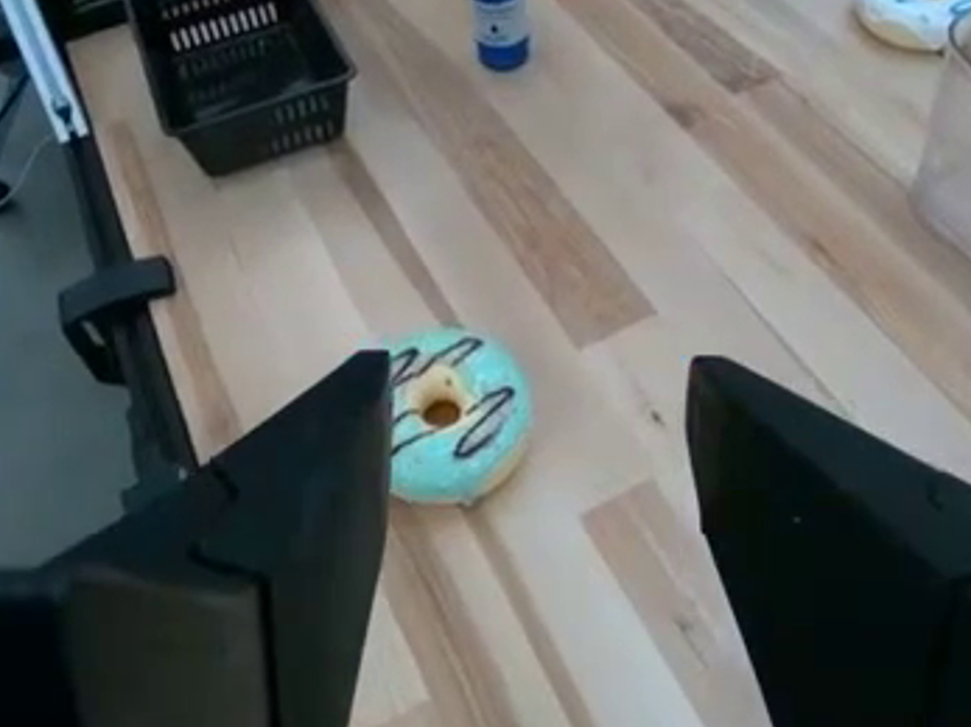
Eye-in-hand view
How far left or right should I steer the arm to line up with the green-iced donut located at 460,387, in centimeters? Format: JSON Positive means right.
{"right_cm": -1}

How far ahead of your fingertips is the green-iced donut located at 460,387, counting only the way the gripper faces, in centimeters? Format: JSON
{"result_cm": 26}

